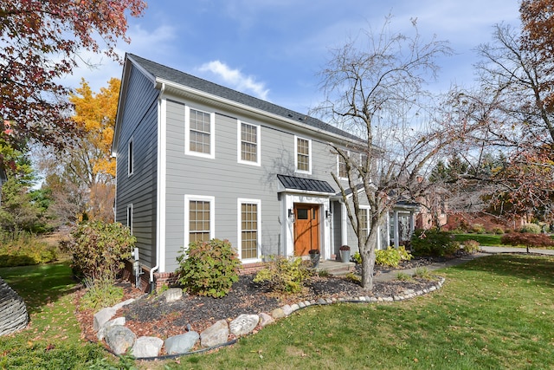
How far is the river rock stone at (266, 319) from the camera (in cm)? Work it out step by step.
Edge pixels: (259, 320), (275, 320)
Real span ≈ 28.8 cm
Span in the image = 275 - 259 = 16 px
Focal length ≈ 310 px
Distance = focal length × real span / span in the image = 310 × 28.8 / 16 = 558.0 cm
